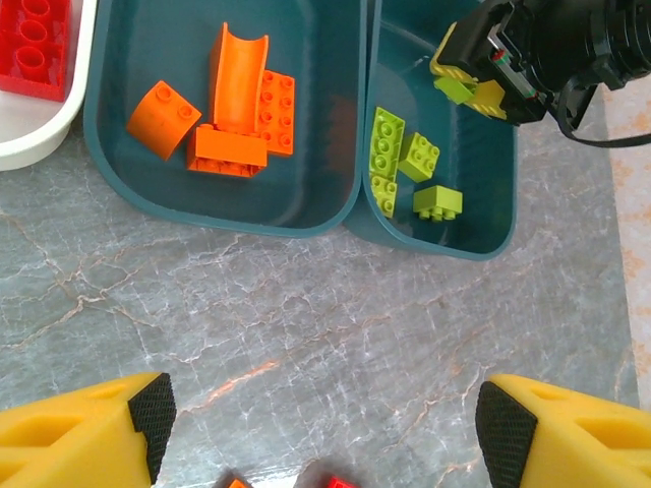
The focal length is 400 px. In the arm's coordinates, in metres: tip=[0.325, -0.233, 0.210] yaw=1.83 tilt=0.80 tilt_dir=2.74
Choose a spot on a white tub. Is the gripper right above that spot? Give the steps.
White tub: pixel (41, 131)
Spot straight below the gripper: (169, 338)
Offset right in the image ≈ -0.073 m
Offset up in the image ≈ 0.102 m
Image right, in the arm's axes = (cos(yaw), sin(yaw)) = (cos(1.83), sin(1.83)) = (-0.256, 0.967)
Image up, in the arm's axes = (-sin(yaw), cos(yaw)) = (-0.967, -0.256)
Move = offset right · image right + offset up · image up = -0.073 · (-0.256, 0.967) + 0.102 · (-0.967, -0.256) = (-0.080, -0.097) m
Goal = tip + move = (0.325, -0.233) + (-0.080, -0.097) = (0.245, -0.330) m
Length of the move = √((-0.080)² + (-0.097)²) = 0.126 m
Lined up (within 0.02 m)? 0.126 ≥ 0.02, so no
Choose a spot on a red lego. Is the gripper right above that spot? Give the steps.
Red lego: pixel (31, 47)
Spot straight below the gripper: (169, 338)
Offset right in the image ≈ -0.085 m
Offset up in the image ≈ 0.164 m
Image right, in the arm's axes = (cos(yaw), sin(yaw)) = (cos(1.83), sin(1.83)) = (-0.256, 0.967)
Image up, in the arm's axes = (-sin(yaw), cos(yaw)) = (-0.967, -0.256)
Move = offset right · image right + offset up · image up = -0.085 · (-0.256, 0.967) + 0.164 · (-0.967, -0.256) = (-0.137, -0.124) m
Goal = tip + move = (0.325, -0.233) + (-0.137, -0.124) = (0.188, -0.357) m
Length of the move = √((-0.137)² + (-0.124)²) = 0.185 m
Lined up (within 0.02 m)? 0.185 ≥ 0.02, so no
